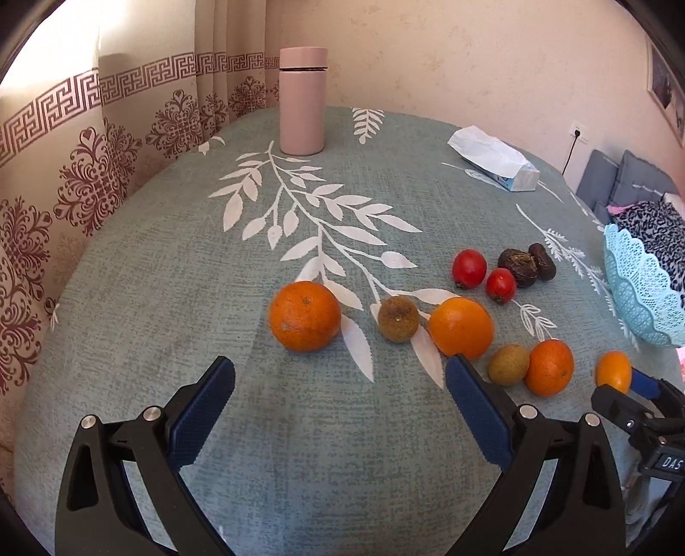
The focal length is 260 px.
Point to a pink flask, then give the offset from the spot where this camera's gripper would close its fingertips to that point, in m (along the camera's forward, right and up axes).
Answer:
(302,100), offset (0.148, -0.047, 0.270)

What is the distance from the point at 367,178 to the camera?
0.289 m

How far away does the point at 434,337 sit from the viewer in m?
0.146

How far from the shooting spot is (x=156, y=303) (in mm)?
148

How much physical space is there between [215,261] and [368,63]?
1.033 metres

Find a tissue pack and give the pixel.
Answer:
(497, 160)

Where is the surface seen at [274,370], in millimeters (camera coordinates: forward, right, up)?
(136, -35, -48)

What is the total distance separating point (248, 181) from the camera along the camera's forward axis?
25.8cm

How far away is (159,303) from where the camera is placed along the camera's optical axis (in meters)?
0.149

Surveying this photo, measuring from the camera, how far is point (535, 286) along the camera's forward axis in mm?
200

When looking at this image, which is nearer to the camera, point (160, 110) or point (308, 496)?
point (308, 496)

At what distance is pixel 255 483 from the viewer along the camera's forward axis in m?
0.092

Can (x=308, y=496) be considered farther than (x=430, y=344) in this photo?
No

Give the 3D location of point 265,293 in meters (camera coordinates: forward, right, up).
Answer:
(0.172, -0.049, -0.007)

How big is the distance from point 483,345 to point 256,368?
12.9 cm

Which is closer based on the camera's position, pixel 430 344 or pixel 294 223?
pixel 430 344

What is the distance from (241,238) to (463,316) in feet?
0.574

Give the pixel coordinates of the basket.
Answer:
(642, 286)

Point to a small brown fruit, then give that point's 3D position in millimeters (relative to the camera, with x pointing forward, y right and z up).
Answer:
[508, 364], at (127, 100, -48)

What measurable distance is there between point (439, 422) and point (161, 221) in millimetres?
265

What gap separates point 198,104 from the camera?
35.5 centimetres
